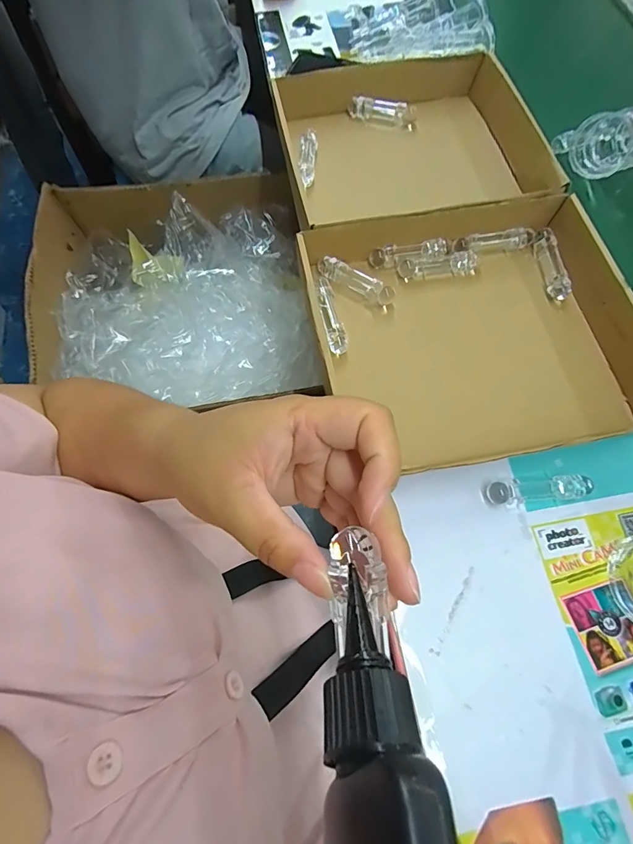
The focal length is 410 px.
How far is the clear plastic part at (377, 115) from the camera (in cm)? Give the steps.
Edges: (348, 106), (415, 120)
Physical size: about 9.7 cm
Apparent size = sqrt((415 - 348)^2 + (120 - 106)^2) = 68 px
Distance from the camera = focal length * physical size / apparent size = 410 * 9.7 / 68 = 58.5 cm
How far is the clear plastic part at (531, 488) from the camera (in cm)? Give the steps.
Edges: (482, 495), (594, 486)
Physical size: about 10.5 cm
Apparent size = sqrt((594 - 482)^2 + (495 - 486)^2) = 112 px
Distance from the camera = focal length * physical size / apparent size = 410 * 10.5 / 112 = 38.4 cm
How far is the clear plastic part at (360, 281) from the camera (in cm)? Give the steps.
Edges: (317, 263), (392, 301)
Physical size: about 9.5 cm
Apparent size = sqrt((392 - 317)^2 + (301 - 263)^2) = 84 px
Distance from the camera = focal length * physical size / apparent size = 410 * 9.5 / 84 = 46.4 cm
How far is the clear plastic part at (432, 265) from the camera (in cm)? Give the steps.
Edges: (395, 271), (478, 262)
Physical size: about 9.6 cm
Apparent size = sqrt((478 - 395)^2 + (271 - 262)^2) = 83 px
Distance from the camera = focal length * physical size / apparent size = 410 * 9.6 / 83 = 47.4 cm
